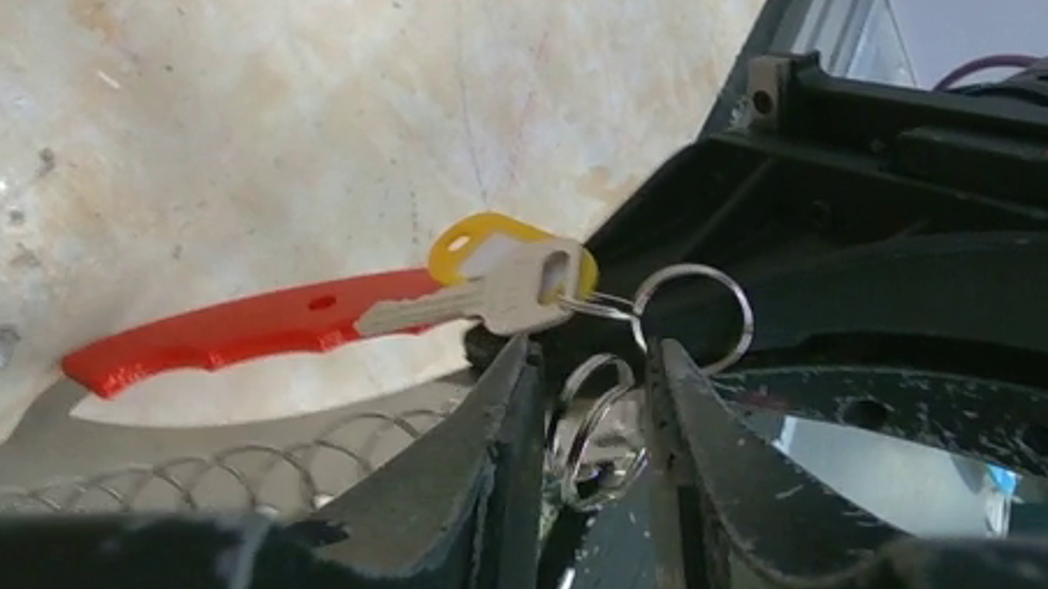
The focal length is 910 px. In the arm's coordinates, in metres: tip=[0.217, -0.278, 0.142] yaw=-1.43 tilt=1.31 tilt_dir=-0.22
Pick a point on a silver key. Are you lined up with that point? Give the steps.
Silver key: at (515, 300)
Where the gripper would land if it went straight down: (188, 403)
Error right in the picture ~ 0.010 m
Error up in the picture ~ 0.016 m
Picture right, in the arm's axes = (cos(yaw), sin(yaw)) = (cos(-1.43), sin(-1.43)) = (0.140, -0.990)
Picture up, in the arm's axes = (-sin(yaw), cos(yaw)) = (0.990, 0.140)
Move = error right * picture right + error up * picture up = 0.010 * (0.140, -0.990) + 0.016 * (0.990, 0.140) = (0.017, -0.008) m
New position = tip + move = (0.217, -0.278) + (0.017, -0.008) = (0.234, -0.286) m
Length of the move = sqrt(0.017**2 + (-0.008)**2) = 0.019 m
Lined up (within 0.02 m)? 0.019 < 0.02, so yes
